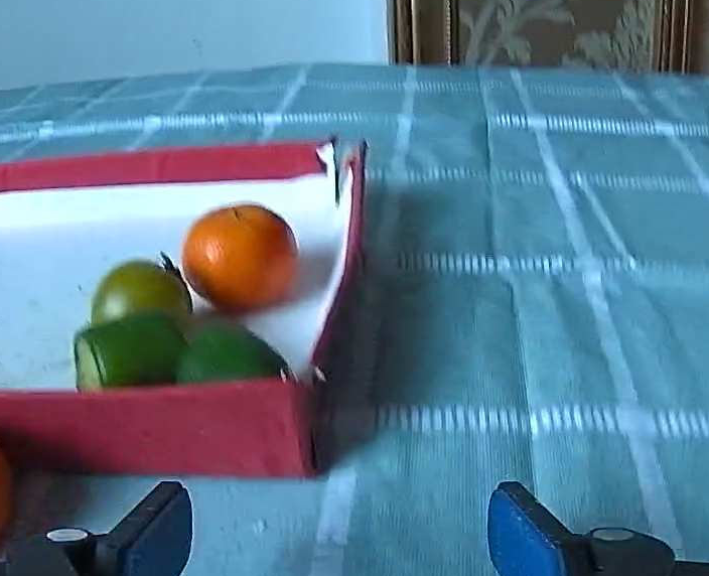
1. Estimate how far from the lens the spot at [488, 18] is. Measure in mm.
Approx. 861 millimeters.
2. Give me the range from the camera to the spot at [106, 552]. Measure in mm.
Approx. 96 millimeters.
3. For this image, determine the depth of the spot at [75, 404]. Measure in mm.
Approx. 193 millimeters.
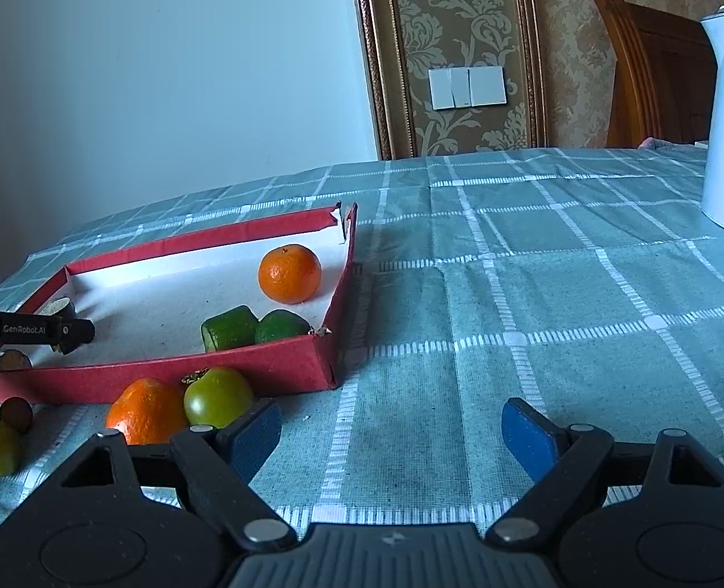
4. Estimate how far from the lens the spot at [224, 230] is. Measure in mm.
Approx. 373 millimeters.
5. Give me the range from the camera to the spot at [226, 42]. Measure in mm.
Approx. 772 millimeters.
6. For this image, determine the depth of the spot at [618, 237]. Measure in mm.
Approx. 312 millimeters.
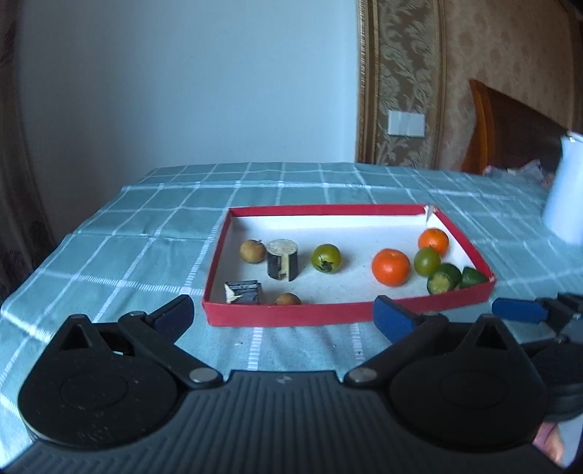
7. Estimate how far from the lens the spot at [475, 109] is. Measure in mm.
Approx. 973 millimeters.
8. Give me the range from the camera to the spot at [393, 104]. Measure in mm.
Approx. 835 millimeters.
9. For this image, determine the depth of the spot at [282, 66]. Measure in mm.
Approx. 778 millimeters.
